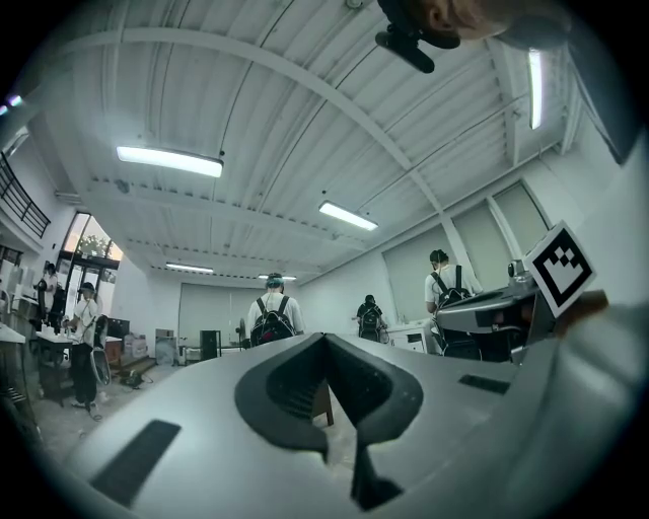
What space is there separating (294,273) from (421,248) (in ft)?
12.917

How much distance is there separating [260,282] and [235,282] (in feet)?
2.812

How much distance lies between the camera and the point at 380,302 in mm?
3745

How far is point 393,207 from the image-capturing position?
2779 mm

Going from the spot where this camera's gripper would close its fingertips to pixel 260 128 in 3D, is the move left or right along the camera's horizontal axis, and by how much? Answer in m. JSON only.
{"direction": "left", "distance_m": 0.666}

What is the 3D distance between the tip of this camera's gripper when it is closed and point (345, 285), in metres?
4.770

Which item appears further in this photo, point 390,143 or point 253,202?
point 253,202

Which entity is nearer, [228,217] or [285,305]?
[285,305]

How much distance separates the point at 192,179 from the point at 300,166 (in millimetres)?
1478

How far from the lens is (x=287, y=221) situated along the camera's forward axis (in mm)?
2699

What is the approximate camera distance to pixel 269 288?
1424mm

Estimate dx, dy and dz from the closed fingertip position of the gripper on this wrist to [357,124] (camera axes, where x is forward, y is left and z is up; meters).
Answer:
(1.207, -0.346, 1.520)

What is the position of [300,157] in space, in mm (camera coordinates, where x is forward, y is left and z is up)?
(1633, 285, 1232)

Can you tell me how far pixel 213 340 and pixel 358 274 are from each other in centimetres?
495.6

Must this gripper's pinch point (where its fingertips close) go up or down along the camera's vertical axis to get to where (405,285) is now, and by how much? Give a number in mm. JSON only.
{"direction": "down", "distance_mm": 550}

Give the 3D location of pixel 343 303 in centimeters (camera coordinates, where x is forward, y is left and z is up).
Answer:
(474.0, -59.2, -137.7)

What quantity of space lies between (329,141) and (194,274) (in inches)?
212.90

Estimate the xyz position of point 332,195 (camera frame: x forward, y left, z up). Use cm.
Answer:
(231.2, -11.9, 102.7)

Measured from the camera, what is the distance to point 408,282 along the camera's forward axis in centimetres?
335.6

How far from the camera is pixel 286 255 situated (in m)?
4.263

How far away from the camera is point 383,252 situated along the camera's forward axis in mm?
3940

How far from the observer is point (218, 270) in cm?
428.5

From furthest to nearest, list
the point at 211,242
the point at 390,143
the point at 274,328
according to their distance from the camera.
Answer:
the point at 211,242, the point at 390,143, the point at 274,328

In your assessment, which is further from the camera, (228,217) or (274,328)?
(228,217)

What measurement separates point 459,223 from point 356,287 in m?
3.094

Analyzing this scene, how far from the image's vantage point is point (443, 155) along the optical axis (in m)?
1.652

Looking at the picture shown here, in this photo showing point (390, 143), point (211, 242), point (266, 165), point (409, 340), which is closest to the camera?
point (390, 143)
